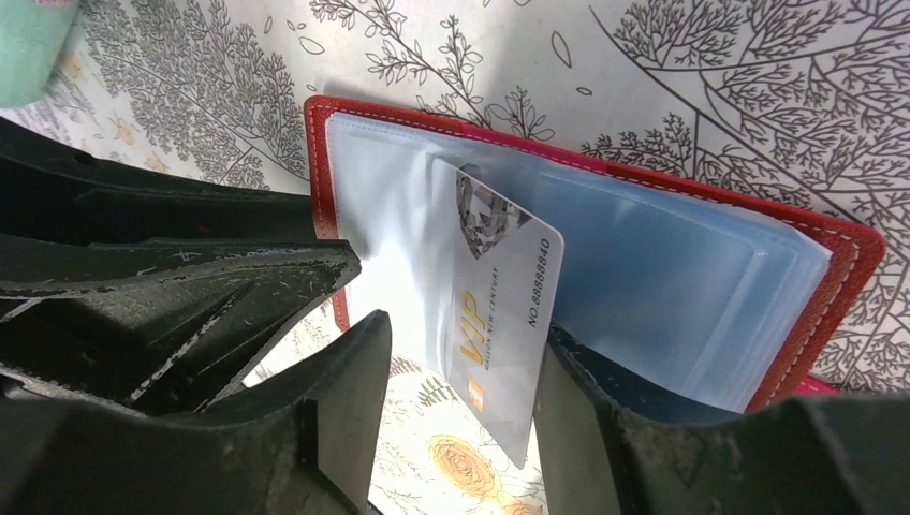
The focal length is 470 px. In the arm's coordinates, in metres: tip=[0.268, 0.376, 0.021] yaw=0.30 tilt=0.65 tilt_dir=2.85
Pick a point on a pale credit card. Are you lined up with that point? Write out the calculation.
Pale credit card: pixel (510, 246)
Spot straight below the gripper: (456, 319)
Error right in the picture ≈ 0.021 m
Error up in the picture ≈ 0.037 m
Picture right, in the arm's axes = (cos(yaw), sin(yaw)) = (cos(0.30), sin(0.30)) = (0.955, 0.296)
Picture up, in the arm's axes = (-sin(yaw), cos(yaw)) = (-0.296, 0.955)
Move = error right × picture right + error up × picture up = 0.021 × (0.955, 0.296) + 0.037 × (-0.296, 0.955) = (0.009, 0.042) m
Goal = tip + move = (0.268, 0.376) + (0.009, 0.042) = (0.277, 0.418) m
Length of the move = √(0.009² + 0.042²) = 0.043 m
Lined up (within 0.02 m)? 0.043 ≥ 0.02, so no
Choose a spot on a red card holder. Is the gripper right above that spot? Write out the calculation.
Red card holder: pixel (854, 241)
Spot straight below the gripper: (456, 319)
Error right in the picture ≈ 0.089 m
Error up in the picture ≈ 0.047 m
Picture right, in the arm's axes = (cos(yaw), sin(yaw)) = (cos(0.30), sin(0.30)) = (0.955, 0.296)
Picture up, in the arm's axes = (-sin(yaw), cos(yaw)) = (-0.296, 0.955)
Move = error right × picture right + error up × picture up = 0.089 × (0.955, 0.296) + 0.047 × (-0.296, 0.955) = (0.071, 0.071) m
Goal = tip + move = (0.268, 0.376) + (0.071, 0.071) = (0.339, 0.447) m
Length of the move = √(0.071² + 0.071²) = 0.100 m
Lined up (within 0.02 m)? 0.100 ≥ 0.02, so no
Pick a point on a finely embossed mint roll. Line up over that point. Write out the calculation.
Finely embossed mint roll: pixel (29, 38)
Spot straight below the gripper: (456, 319)
Error right in the picture ≈ -0.221 m
Error up in the picture ≈ 0.076 m
Picture right, in the arm's axes = (cos(yaw), sin(yaw)) = (cos(0.30), sin(0.30)) = (0.955, 0.296)
Picture up, in the arm's axes = (-sin(yaw), cos(yaw)) = (-0.296, 0.955)
Move = error right × picture right + error up × picture up = -0.221 × (0.955, 0.296) + 0.076 × (-0.296, 0.955) = (-0.234, 0.007) m
Goal = tip + move = (0.268, 0.376) + (-0.234, 0.007) = (0.034, 0.383) m
Length of the move = √((-0.234)² + 0.007²) = 0.234 m
Lined up before the move (within 0.02 m)? 0.234 ≥ 0.02, so no
